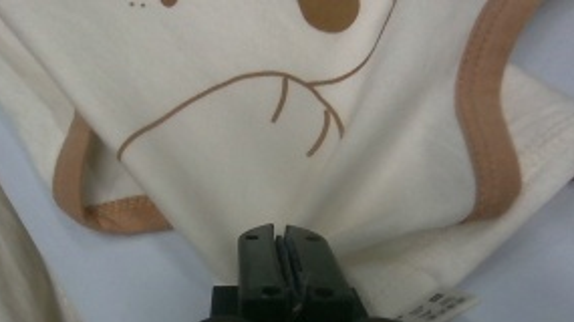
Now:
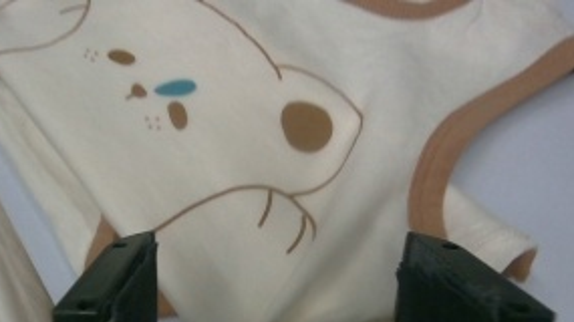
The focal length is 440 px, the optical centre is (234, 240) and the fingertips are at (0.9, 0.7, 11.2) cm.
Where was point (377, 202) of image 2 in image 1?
[420, 86]
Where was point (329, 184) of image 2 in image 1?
[359, 69]
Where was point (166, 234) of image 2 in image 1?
[157, 135]
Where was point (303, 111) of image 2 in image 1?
out of view
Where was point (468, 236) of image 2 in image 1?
[537, 124]
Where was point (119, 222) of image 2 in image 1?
[98, 119]
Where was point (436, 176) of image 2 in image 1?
[491, 55]
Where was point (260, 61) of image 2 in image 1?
out of view
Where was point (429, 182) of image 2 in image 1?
[483, 63]
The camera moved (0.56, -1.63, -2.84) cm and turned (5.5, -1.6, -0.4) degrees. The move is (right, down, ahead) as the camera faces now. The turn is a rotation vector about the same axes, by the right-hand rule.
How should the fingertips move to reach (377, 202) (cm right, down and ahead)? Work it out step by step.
Same point in image 1: (420, 86)
Lens distortion: small
Without the rotation = (420, 86) rotated by (-5.5, 1.6, 0.4) degrees = (430, 132)
Disparity in y = 132 - 202 = -70 px
Pixels from centre = 132 - 240 = -108 px
Depth = (focal length × move down - pixels from centre × move ahead) / disparity = (440 × (-1.63) - (-108) × (-2.84)) / (-70) = (-717.2 - 306.72) / (-70) = -1023.92 / (-70) = 14.6 cm
Right of the camera = (x - centre x) × depth / focal length = (377 - 234) × 14.6 / 440 = 4.7 cm
Down from the camera = (y - centre y) × depth / focal length = (202 - 240) × 14.6 / 440 = -1.3 cm
From the fingertips = (right, down, depth) - fingertips = (4.7, -1.3, 14.6) - (0.9, 0.7, 11.2) = (3.8, -2.0, 3.4) cm
Would the fingertips close on that exact spot? no
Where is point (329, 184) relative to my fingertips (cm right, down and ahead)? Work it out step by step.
Same point in image 1: (359, 69)
Lens distortion: small
Without the rotation = (359, 69) rotated by (-5.5, 1.6, 0.4) degrees = (369, 116)
Disparity in y = 116 - 184 = -68 px
Pixels from centre = 116 - 240 = -124 px
Depth = (focal length × move down - pixels from centre × move ahead) / disparity = (440 × (-1.63) - (-124) × (-2.84)) / (-68) = (-717.2 - 352.16) / (-68) = -1069.36 / (-68) = 15.7 cm
Right of the camera = (x - centre x) × depth / focal length = (329 - 234) × 15.7 / 440 = 3.4 cm
Down from the camera = (y - centre y) × depth / focal length = (184 - 240) × 15.7 / 440 = -2.0 cm
From the fingertips = (right, down, depth) - fingertips = (3.4, -2.0, 15.7) - (0.9, 0.7, 11.2) = (2.5, -2.7, 4.5) cm
Would the fingertips close on that exact spot? no
